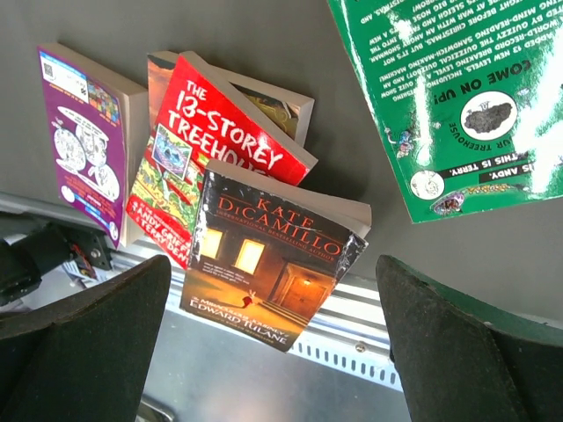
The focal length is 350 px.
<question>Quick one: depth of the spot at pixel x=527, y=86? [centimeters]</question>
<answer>18.8 cm</answer>
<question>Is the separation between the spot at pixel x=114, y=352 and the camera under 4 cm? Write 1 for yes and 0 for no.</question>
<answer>0</answer>
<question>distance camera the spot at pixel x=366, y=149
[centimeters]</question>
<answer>26.6 cm</answer>
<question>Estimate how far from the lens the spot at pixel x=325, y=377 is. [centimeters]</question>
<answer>41.8 cm</answer>
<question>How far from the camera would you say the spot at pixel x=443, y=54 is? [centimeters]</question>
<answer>19.8 cm</answer>
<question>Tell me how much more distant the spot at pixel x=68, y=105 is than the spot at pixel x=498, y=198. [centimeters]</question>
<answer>14.2 cm</answer>
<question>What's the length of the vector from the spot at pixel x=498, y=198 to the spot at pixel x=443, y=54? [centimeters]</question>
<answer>9.8 cm</answer>
